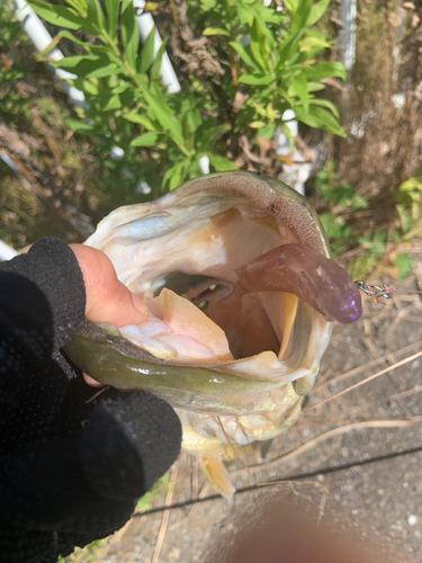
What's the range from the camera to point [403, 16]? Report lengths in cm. 80.2
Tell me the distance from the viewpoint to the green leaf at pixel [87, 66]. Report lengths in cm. 53.8
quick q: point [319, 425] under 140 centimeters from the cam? yes
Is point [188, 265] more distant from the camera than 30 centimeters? yes
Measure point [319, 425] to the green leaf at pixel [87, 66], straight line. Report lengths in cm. 56.3
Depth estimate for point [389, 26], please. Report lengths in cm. 77.9
